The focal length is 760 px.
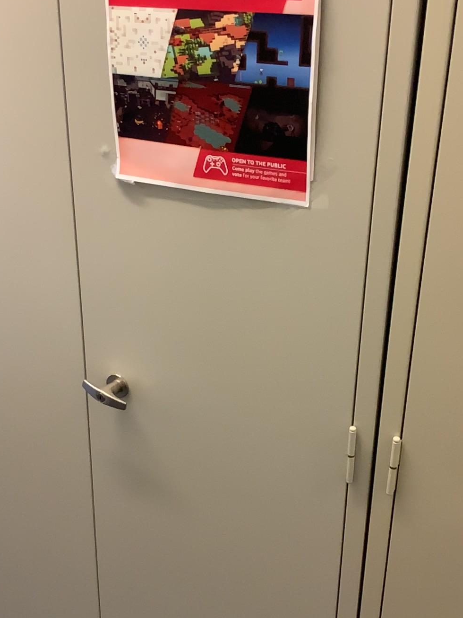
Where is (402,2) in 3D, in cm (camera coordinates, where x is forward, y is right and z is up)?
(83, 19, 34)

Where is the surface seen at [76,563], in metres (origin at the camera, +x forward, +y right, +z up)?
(1.45, -0.29, -0.48)

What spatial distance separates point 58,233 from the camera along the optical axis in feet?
3.92

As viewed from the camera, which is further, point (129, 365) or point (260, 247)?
point (129, 365)

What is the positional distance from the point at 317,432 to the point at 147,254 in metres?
0.36

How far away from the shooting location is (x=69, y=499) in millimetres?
1399

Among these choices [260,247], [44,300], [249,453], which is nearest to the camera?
[260,247]

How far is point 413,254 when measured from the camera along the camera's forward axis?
93 cm

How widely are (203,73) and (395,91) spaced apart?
0.25m

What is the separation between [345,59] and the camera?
0.89 m

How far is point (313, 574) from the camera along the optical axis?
3.86 ft

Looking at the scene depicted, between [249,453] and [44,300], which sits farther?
[44,300]

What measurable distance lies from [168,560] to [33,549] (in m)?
0.33

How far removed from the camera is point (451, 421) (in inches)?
38.4

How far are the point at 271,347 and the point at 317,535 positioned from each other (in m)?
0.31

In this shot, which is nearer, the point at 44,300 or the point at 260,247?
the point at 260,247

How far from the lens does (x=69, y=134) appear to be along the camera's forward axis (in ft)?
3.67

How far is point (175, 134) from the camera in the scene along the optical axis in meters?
1.02

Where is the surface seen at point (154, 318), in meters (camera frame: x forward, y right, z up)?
(1.16, -0.12, -0.01)

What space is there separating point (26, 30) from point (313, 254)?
1.72 feet

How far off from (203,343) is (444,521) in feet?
1.39

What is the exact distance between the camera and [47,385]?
1324 millimetres

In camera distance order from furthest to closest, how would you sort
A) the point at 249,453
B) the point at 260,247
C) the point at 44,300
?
the point at 44,300
the point at 249,453
the point at 260,247
